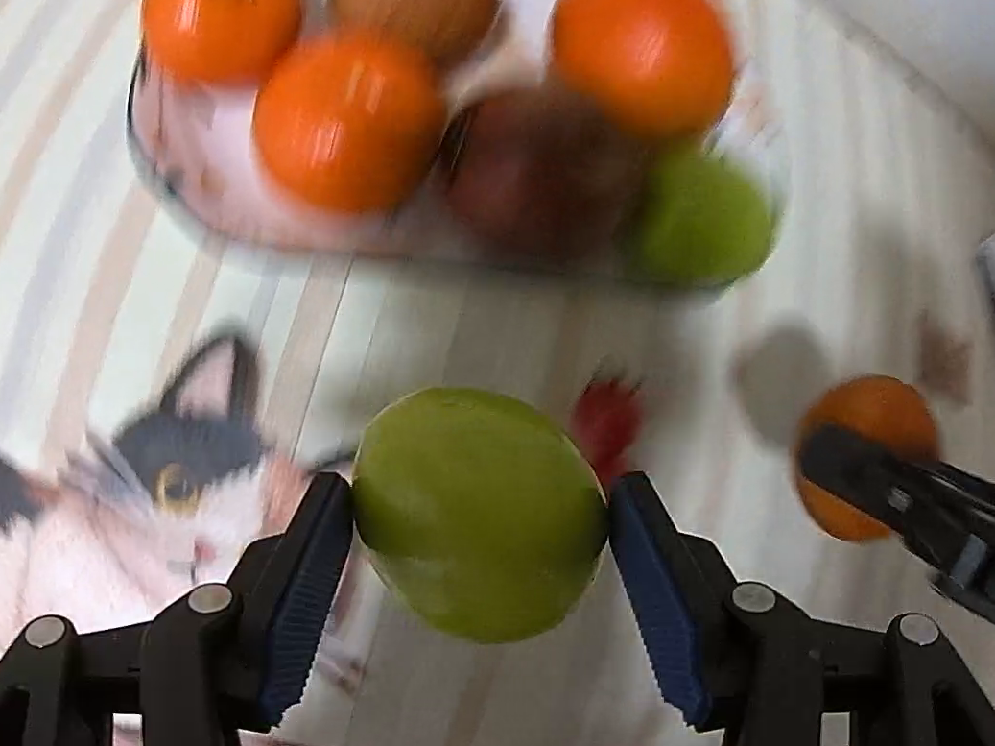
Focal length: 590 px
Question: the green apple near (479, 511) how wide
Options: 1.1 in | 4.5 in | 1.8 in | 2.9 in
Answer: 1.8 in

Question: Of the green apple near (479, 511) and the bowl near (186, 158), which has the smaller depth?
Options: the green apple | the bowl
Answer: the green apple

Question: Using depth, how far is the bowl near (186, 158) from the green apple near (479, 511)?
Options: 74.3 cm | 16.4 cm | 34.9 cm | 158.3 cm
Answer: 16.4 cm

